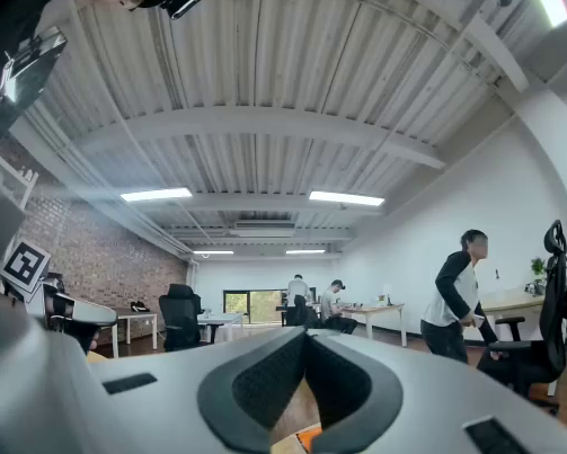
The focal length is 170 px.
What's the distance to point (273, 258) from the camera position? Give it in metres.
5.03 meters
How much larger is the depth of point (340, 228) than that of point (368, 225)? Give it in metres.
0.81 meters
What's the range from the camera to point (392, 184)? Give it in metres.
2.69 meters
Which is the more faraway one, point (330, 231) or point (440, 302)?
point (330, 231)
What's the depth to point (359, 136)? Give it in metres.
1.63 meters
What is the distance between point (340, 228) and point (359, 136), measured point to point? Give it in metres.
3.31 meters
